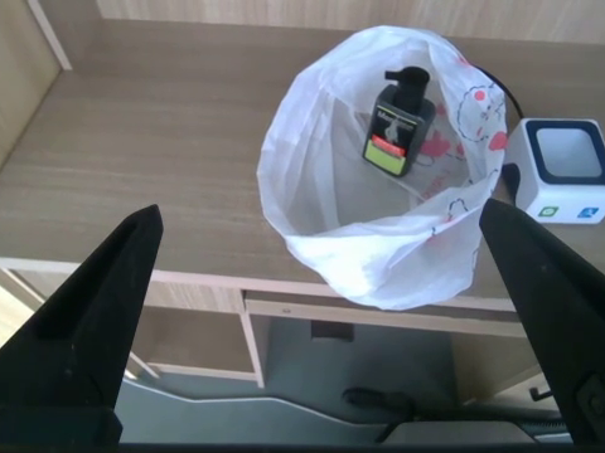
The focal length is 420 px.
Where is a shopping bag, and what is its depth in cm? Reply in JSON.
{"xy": [383, 200], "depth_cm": 49.1}
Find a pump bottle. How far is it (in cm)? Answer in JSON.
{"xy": [395, 120], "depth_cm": 44.6}
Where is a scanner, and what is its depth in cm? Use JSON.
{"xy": [566, 170], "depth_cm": 44.6}
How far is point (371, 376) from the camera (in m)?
1.04
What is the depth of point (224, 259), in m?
0.45
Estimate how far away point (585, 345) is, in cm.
8.7
